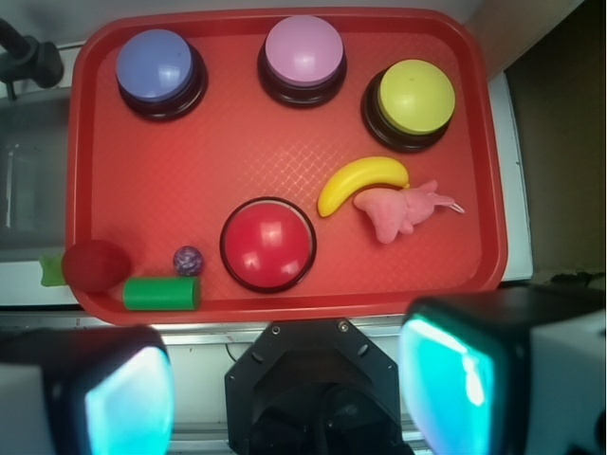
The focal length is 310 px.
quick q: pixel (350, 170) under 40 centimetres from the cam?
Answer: Yes.
